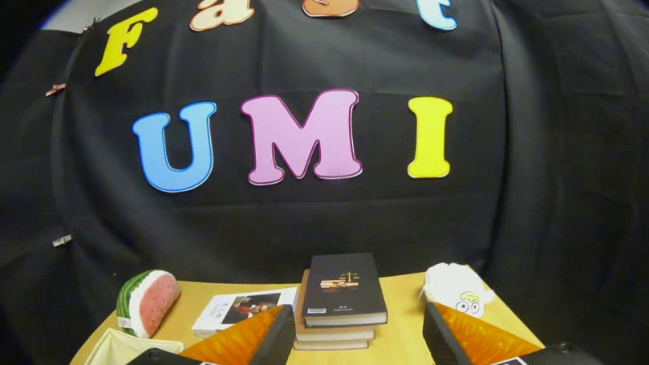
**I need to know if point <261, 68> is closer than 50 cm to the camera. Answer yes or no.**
No.

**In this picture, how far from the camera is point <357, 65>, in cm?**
Roughly 78.1 cm from the viewpoint.

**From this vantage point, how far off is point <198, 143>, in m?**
0.792 m, roughly.

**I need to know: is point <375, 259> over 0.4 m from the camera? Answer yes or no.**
Yes.

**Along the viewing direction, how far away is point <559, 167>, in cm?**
Roughly 65.2 cm from the viewpoint.

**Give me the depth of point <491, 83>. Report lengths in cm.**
Its depth is about 81.2 cm.

